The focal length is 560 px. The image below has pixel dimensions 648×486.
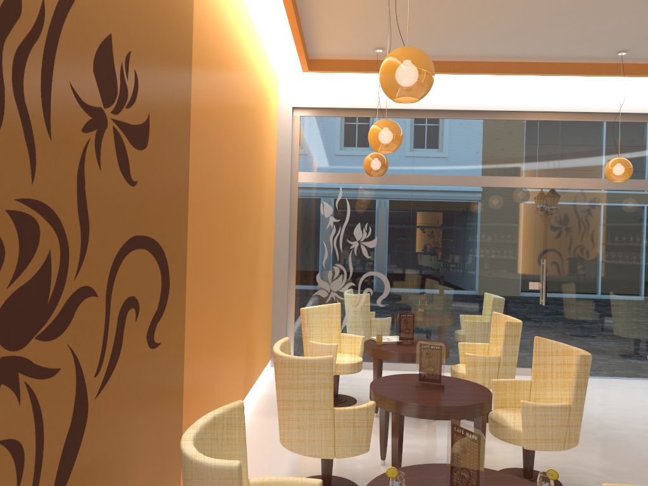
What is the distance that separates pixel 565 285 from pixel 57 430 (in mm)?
6853

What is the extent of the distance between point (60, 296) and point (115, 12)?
48.5 inches

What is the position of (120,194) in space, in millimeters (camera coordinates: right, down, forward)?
(-900, -214, 2483)

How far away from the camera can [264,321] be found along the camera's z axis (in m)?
6.87

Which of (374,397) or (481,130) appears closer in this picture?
(374,397)

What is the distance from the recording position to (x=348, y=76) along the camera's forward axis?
7325 mm

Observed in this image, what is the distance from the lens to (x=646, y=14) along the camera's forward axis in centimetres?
544

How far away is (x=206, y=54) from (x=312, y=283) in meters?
4.22

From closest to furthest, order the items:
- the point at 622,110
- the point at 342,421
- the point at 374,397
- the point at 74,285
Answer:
the point at 74,285 < the point at 342,421 < the point at 374,397 < the point at 622,110

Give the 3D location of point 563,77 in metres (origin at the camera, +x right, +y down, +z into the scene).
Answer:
(3.04, -2.10, 7.12)

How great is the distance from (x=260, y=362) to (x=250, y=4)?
12.8 feet

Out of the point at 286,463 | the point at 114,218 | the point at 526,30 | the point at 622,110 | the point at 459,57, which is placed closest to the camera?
the point at 114,218

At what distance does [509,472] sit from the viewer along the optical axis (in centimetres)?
426

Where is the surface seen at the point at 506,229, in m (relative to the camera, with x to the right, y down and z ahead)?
(2.43, -0.18, 7.48)

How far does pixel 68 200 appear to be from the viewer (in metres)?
2.03

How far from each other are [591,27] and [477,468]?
17.1 feet

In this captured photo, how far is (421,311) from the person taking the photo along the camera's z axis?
24.7ft

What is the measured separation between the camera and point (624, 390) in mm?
6827

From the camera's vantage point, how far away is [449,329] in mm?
7520

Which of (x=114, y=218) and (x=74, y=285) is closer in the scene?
(x=74, y=285)

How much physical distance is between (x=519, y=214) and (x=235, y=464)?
21.2 ft

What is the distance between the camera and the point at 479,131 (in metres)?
7.49

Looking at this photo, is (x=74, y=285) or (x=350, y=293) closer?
(x=74, y=285)
